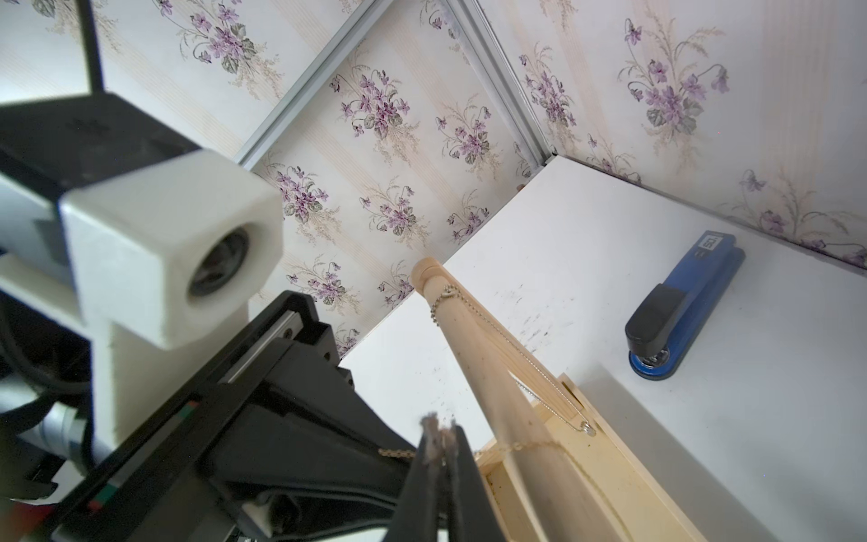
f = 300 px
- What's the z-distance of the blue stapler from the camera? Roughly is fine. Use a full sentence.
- The blue stapler appears at a camera distance of 27 cm.
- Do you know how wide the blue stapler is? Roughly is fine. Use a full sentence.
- A grasp on the blue stapler requires a jaw opening of about 6 cm.
